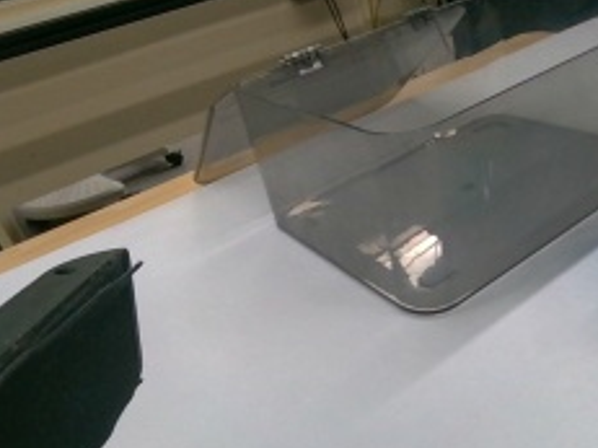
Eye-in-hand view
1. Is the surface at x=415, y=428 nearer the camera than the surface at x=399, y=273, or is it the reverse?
the surface at x=415, y=428
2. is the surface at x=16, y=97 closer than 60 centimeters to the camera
no
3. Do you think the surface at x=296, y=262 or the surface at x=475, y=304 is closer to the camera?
the surface at x=475, y=304
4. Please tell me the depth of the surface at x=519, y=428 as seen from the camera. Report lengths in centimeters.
20.7 centimeters
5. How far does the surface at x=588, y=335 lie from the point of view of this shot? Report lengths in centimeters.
23.7 centimeters
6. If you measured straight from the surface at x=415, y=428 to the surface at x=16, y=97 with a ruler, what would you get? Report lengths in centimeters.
132.6 centimeters
